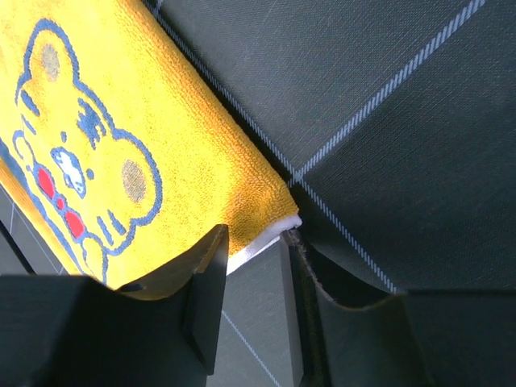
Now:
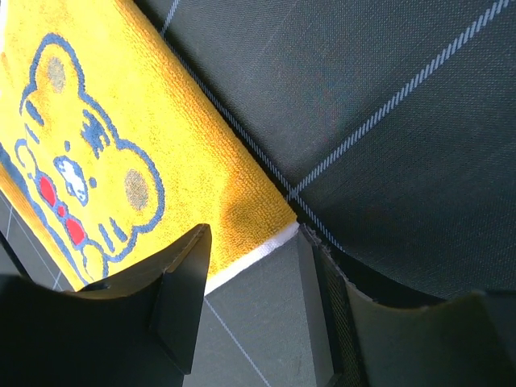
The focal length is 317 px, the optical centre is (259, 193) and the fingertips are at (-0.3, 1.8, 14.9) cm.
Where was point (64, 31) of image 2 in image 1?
[57, 16]
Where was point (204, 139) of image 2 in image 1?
[203, 127]
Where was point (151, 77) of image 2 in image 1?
[146, 62]
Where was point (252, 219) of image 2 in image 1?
[255, 209]
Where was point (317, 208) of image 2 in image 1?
[322, 192]
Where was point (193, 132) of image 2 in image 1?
[191, 120]
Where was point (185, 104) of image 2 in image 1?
[181, 90]
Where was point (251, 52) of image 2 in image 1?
[250, 26]
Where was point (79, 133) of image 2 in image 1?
[75, 123]
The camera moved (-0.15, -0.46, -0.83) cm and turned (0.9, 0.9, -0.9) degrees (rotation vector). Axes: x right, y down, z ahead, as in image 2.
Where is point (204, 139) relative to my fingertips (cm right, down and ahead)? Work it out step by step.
Same point in image 1: (203, 127)
Lens distortion: small
Corrected for the turn = (203, 127) rotated by (-0.9, -0.9, 0.9) degrees = (199, 131)
Shift in y = 131 - 139 = -8 px, too small to triangulate
Estimated depth ~ 16.1 cm
Right of the camera = (x - centre x) * depth / focal length = (204 - 259) * 16.1 / 317 = -2.8 cm
Down from the camera = (y - centre y) * depth / focal length = (139 - 193) * 16.1 / 317 = -2.7 cm
Offset = (right, down, depth) - fingertips = (-2.8, -2.7, 16.1) - (-0.3, 1.8, 14.9) = (-2.5, -4.5, 1.2) cm
Between the fingers? no
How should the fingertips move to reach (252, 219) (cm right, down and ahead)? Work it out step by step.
Same point in image 1: (255, 209)
Lens distortion: small
Corrected for the turn = (255, 209) rotated by (-0.9, -0.9, 0.9) degrees = (250, 214)
Shift in y = 214 - 219 = -5 px, too small to triangulate
Estimated depth ~ 15.9 cm
Right of the camera = (x - centre x) * depth / focal length = (252 - 259) * 15.9 / 317 = -0.4 cm
Down from the camera = (y - centre y) * depth / focal length = (219 - 193) * 15.9 / 317 = 1.3 cm
Offset = (right, down, depth) - fingertips = (-0.4, 1.3, 15.9) - (-0.3, 1.8, 14.9) = (-0.1, -0.5, 1.0) cm
Between the fingers? maybe
